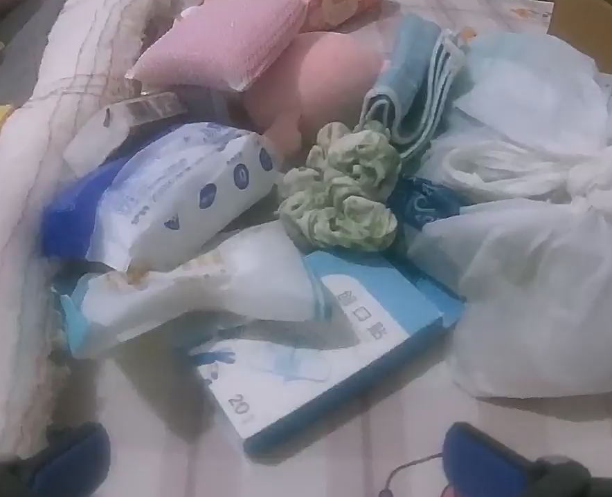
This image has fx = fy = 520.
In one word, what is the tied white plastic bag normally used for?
Carrying
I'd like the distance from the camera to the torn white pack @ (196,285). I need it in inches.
8.4 inches
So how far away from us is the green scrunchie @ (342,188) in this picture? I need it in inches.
10.5 inches
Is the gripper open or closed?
The gripper is open, with its two jaws wide apart.
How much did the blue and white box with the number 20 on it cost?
I can't tell from the photo what the box cost.
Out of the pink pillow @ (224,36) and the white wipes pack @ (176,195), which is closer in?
the white wipes pack
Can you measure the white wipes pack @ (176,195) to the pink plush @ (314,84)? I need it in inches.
5.1 inches
